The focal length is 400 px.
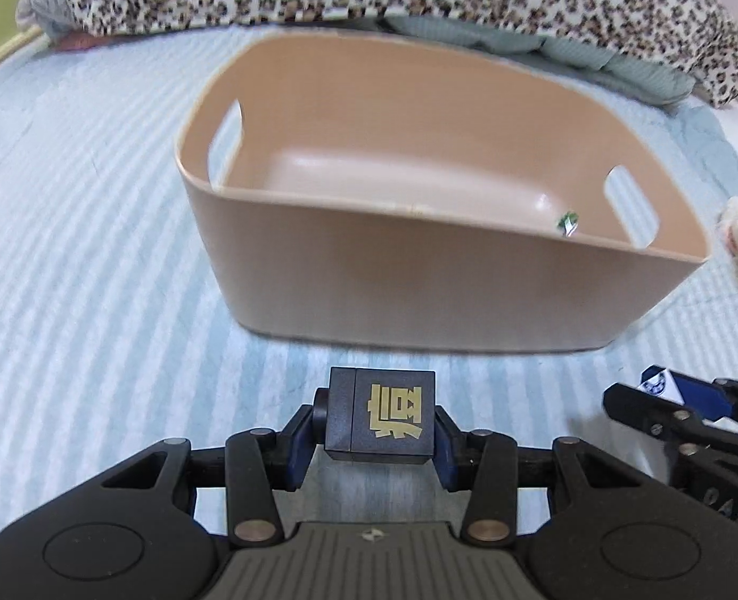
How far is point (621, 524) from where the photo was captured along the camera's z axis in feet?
0.17

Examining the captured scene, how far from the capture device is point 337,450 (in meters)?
0.12

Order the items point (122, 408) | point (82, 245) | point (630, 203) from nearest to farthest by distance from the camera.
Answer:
point (122, 408) < point (82, 245) < point (630, 203)

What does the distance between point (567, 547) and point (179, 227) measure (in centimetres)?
29.4

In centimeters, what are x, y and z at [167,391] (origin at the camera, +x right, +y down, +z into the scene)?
(-11.3, 5.0, 19.9)

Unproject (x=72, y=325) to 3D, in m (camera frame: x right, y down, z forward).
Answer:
(-0.198, 0.014, 0.211)

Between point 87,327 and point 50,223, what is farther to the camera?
point 50,223

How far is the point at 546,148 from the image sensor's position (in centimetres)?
33.6

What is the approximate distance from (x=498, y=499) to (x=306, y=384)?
15.9cm

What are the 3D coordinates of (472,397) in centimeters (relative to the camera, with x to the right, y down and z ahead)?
(6.0, 5.6, 22.1)

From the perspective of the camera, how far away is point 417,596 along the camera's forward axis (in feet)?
0.14

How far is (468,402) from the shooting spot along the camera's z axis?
8.61 inches

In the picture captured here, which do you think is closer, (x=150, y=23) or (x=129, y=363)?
(x=129, y=363)

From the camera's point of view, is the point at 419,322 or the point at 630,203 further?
the point at 630,203

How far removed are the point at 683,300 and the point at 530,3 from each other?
568 millimetres

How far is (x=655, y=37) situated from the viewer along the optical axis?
49.7cm

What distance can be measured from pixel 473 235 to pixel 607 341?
0.539 ft

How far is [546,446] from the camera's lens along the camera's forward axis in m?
0.21

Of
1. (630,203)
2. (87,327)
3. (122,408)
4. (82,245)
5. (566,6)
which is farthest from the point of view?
(566,6)

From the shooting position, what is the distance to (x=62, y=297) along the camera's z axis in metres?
0.22

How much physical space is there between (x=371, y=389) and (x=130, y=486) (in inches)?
3.18

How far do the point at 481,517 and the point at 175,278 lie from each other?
24.1 cm

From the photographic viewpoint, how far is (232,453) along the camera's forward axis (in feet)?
0.28
